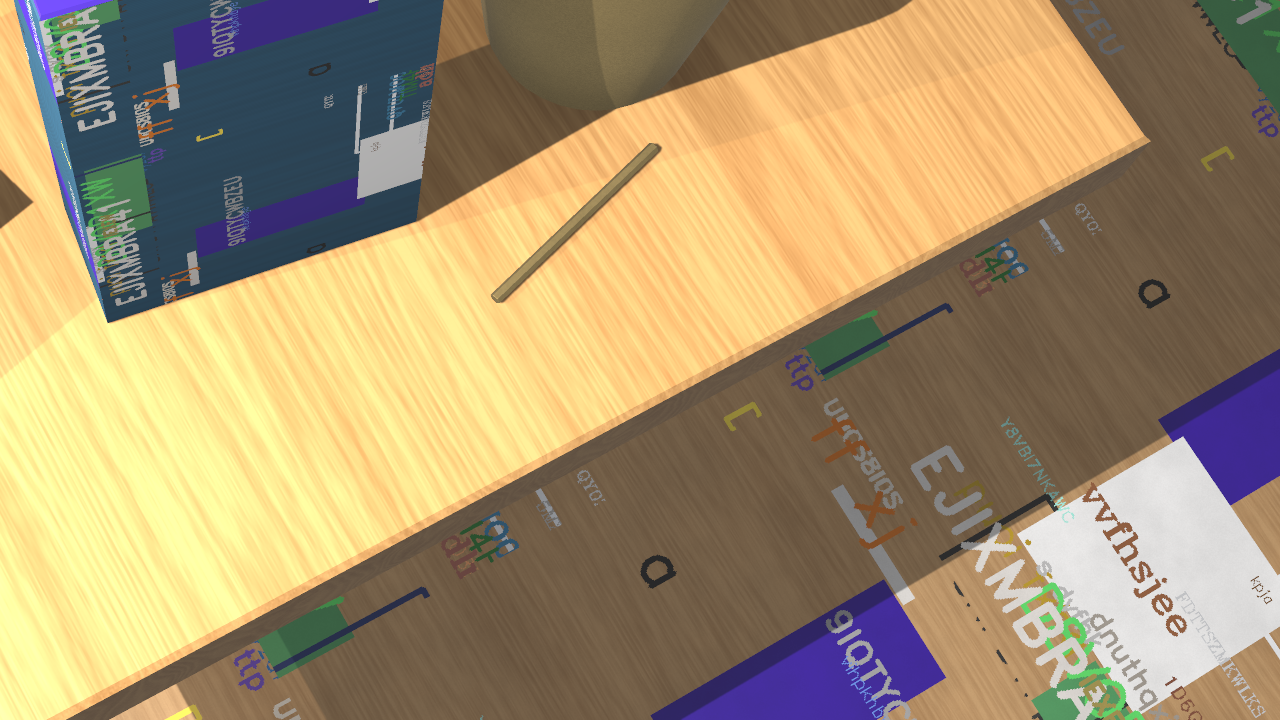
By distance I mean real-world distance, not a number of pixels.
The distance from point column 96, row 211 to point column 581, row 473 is seven hundred thirty-four millimetres.
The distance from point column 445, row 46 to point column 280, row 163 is one hundred nine millimetres.
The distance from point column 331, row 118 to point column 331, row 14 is fifty-three millimetres.
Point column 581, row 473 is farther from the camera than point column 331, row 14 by seven hundred sixty-four millimetres.
